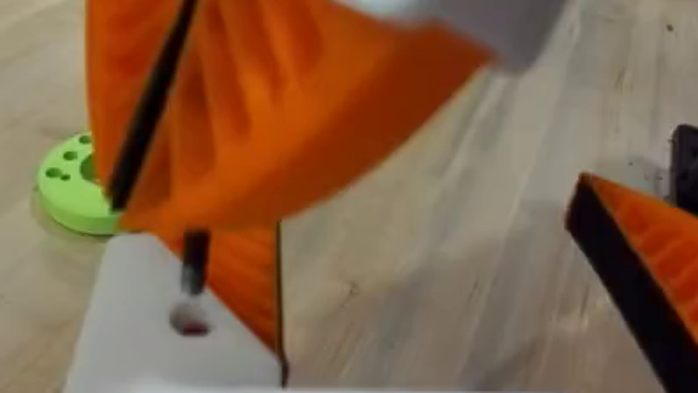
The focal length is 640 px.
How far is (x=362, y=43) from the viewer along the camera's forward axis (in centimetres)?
9.2

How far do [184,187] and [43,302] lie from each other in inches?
10.60

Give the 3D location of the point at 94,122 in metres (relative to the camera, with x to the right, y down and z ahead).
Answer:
(-0.054, -0.016, 0.131)

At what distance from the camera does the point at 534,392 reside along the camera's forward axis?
355 millimetres

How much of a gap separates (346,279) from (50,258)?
0.175 meters

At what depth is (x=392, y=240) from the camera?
42.3 centimetres

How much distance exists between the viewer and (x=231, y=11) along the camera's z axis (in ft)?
0.355

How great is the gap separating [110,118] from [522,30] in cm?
8.1

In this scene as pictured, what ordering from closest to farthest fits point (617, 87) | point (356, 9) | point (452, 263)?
point (356, 9), point (452, 263), point (617, 87)

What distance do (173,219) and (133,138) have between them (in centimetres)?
2.0

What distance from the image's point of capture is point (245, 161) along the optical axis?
10.5cm

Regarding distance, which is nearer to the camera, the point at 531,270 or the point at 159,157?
the point at 159,157

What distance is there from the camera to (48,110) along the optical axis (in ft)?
1.537

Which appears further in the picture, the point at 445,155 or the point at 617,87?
the point at 617,87

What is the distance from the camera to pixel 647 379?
1.234ft

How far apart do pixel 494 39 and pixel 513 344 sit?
30.7cm

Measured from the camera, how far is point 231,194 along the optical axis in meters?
0.108

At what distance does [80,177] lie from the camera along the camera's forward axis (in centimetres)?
38.8

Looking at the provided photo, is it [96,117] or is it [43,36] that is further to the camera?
[43,36]

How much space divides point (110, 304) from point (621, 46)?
27.90 inches

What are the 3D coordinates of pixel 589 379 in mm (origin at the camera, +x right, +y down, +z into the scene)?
(128, 98, 368)

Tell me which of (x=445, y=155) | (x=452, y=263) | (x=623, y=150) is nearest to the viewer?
(x=452, y=263)

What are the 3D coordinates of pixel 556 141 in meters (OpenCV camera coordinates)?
(0.169, -0.046, 0.550)
